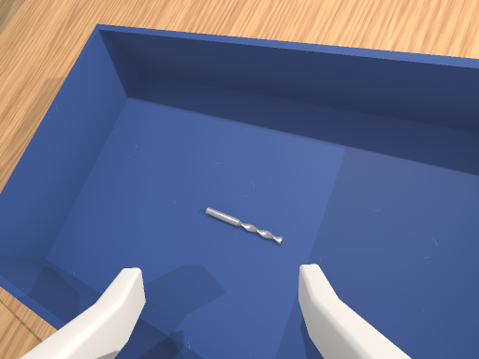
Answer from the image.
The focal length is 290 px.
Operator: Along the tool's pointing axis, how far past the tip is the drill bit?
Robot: Approximately 0.054 metres
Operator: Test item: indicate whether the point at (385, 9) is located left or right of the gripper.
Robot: Right
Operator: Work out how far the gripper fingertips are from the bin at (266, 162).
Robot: Approximately 0.090 metres
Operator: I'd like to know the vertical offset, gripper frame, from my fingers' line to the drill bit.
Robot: Up 0.004 metres
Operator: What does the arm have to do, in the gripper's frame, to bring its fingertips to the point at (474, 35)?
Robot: Right 0.153 metres, up 0.116 metres, forward 0.086 metres
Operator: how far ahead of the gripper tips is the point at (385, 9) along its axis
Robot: Approximately 0.118 metres
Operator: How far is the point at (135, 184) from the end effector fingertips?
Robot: Approximately 0.124 metres
